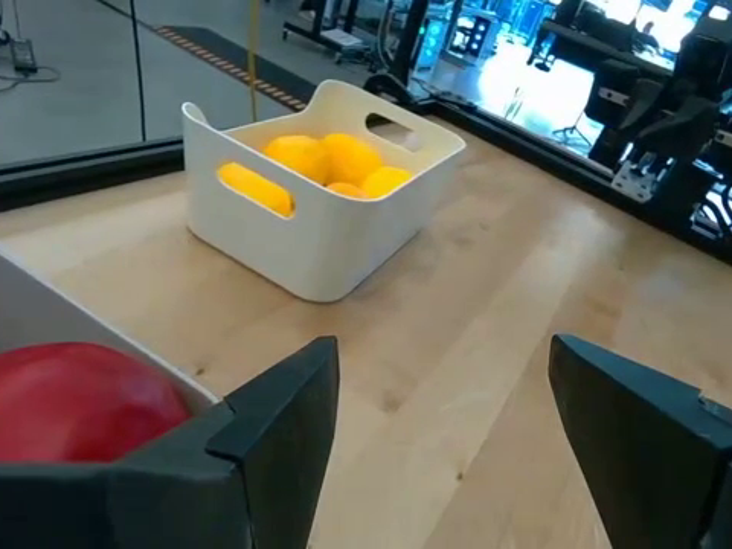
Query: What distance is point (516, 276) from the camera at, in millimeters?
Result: 416 mm.
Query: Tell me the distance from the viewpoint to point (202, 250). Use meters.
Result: 0.328 m.
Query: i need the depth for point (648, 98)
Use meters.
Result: 0.469 m.
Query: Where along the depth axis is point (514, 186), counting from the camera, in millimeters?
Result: 598 mm.
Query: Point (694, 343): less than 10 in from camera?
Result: No.
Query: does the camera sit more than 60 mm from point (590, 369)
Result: Yes.
